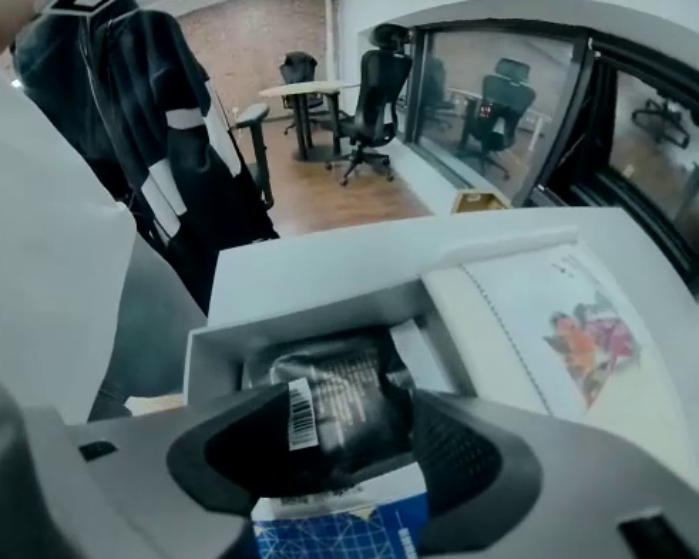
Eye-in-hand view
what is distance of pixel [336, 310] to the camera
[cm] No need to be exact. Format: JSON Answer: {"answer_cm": 11}
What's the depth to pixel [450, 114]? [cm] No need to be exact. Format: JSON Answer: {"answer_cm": 144}
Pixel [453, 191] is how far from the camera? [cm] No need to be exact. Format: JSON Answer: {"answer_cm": 159}
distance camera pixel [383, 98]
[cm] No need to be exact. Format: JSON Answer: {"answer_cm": 123}
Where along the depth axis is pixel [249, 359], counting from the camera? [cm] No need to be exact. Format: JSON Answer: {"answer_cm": 12}
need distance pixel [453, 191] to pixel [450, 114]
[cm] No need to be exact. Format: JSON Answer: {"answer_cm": 67}
